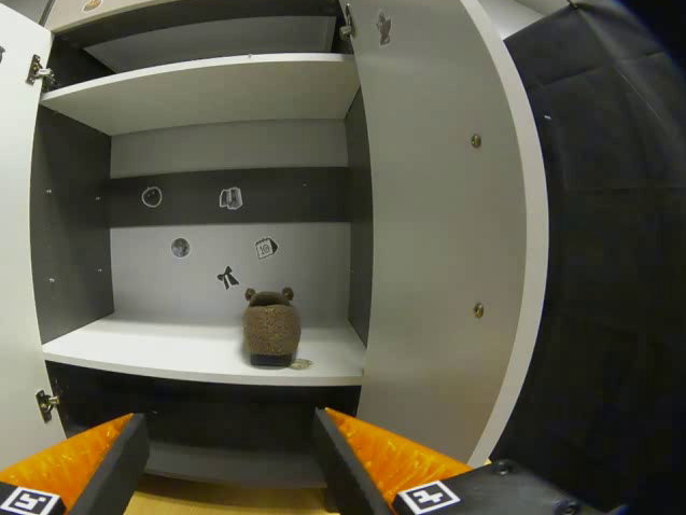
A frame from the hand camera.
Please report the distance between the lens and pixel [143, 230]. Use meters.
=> Somewhere near 0.614 meters.
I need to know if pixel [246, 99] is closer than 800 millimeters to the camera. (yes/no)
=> yes
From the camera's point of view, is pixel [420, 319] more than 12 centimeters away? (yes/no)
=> yes
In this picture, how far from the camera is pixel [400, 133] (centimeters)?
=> Pixel [400, 133] sits about 30.8 centimeters away.
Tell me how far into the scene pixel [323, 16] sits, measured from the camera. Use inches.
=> Pixel [323, 16] sits about 19.1 inches away.
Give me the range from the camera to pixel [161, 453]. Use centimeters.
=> Approximately 38.1 centimeters.
